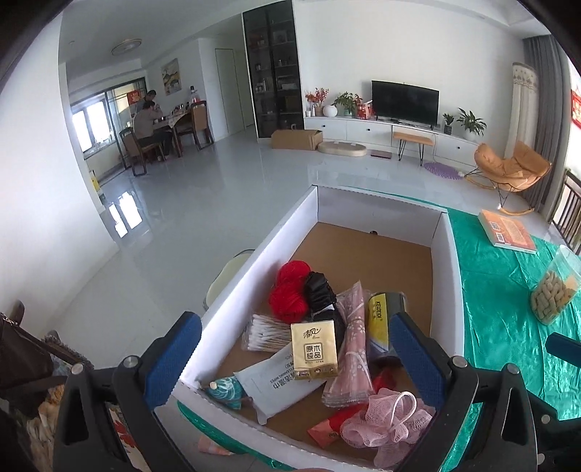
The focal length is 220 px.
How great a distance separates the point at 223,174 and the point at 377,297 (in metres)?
2.57

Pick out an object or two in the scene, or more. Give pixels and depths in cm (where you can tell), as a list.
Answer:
- white stool [226,276]
- pink mesh bath pouf [387,424]
- white box [446,260]: 37.2 cm
- pink folded cloth [350,344]: 27.6 cm
- gold tissue pack [313,350]: 26.8 cm

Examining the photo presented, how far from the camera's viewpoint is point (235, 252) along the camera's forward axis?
147.2 cm

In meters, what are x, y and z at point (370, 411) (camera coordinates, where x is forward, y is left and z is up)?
(0.189, -0.084, -0.176)

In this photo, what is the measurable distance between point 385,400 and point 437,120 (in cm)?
316.0

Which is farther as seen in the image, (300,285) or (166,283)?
(166,283)

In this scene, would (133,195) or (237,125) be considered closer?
(133,195)

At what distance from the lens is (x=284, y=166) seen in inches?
96.34

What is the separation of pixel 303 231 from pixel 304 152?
8.469ft

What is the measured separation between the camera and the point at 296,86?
2523 millimetres

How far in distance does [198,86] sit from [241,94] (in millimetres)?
944

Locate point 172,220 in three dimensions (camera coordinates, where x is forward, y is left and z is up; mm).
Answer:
(1872, 1140, 284)

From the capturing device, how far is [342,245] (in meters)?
0.53

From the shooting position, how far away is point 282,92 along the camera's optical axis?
2651mm

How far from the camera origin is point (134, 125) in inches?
104.88

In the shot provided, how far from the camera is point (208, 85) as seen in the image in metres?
3.01

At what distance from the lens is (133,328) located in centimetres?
107.1

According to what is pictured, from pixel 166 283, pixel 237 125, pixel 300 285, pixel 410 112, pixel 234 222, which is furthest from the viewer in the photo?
pixel 237 125
